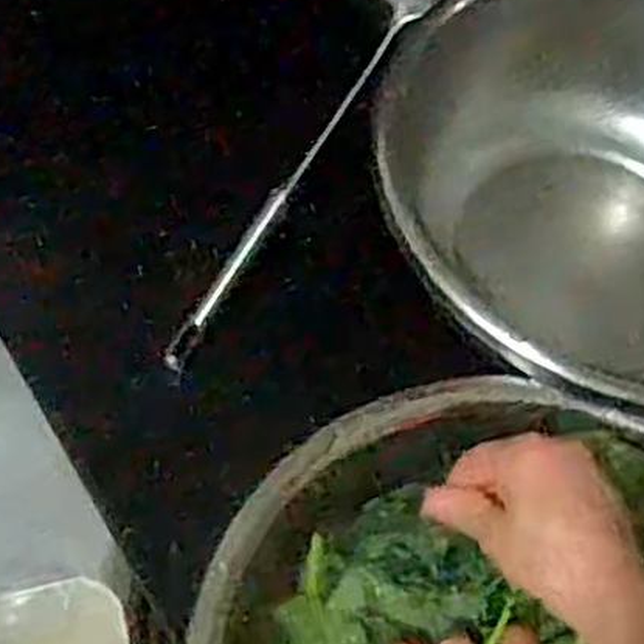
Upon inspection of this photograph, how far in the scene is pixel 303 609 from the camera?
54.7cm

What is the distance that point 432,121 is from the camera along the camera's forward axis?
2.325 ft

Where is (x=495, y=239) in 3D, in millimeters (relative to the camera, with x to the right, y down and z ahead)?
(124, -58, 751)

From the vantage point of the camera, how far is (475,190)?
0.738 m

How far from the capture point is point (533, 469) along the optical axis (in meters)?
0.494

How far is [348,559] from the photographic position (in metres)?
0.552

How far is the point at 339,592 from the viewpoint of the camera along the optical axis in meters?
0.546

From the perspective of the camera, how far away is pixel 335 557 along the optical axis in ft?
1.803

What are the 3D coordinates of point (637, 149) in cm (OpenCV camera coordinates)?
(22.7, -12.4, 76.5)

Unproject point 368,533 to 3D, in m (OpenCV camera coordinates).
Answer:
(0.025, 0.115, 0.562)

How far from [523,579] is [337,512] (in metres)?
0.112

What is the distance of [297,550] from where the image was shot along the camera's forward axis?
1.820 ft

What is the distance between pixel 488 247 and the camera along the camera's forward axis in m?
0.746
